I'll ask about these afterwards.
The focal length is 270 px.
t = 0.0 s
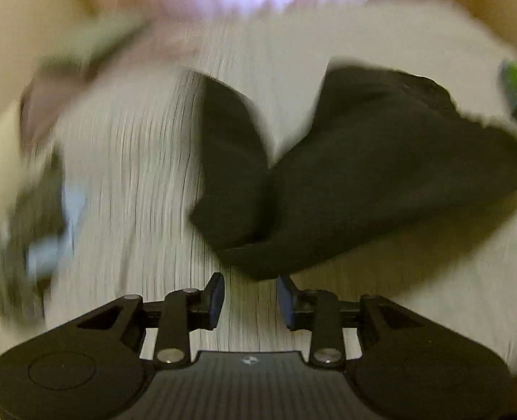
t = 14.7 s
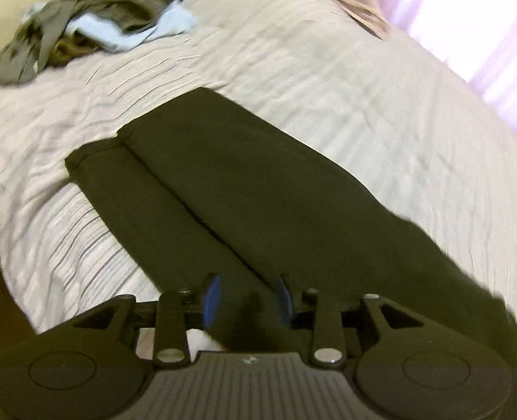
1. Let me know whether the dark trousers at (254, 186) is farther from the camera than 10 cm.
yes
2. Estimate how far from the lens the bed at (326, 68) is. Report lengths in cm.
41.1
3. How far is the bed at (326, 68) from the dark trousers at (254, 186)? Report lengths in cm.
30.7
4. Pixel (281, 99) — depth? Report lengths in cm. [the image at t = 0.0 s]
66.3
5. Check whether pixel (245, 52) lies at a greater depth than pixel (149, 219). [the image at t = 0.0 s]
yes
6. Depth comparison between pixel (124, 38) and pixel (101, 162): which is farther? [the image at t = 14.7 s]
pixel (124, 38)
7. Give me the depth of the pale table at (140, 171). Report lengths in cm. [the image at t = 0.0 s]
56.1
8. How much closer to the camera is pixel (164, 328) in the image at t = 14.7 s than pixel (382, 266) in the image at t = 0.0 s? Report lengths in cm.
29.6
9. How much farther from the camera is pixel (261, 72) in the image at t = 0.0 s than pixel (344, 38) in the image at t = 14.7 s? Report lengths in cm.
31.6
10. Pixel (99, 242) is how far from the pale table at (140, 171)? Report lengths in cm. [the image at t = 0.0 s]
18.3
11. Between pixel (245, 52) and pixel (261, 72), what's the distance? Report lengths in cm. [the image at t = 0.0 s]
18.8
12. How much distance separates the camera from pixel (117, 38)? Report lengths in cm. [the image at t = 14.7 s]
32.0
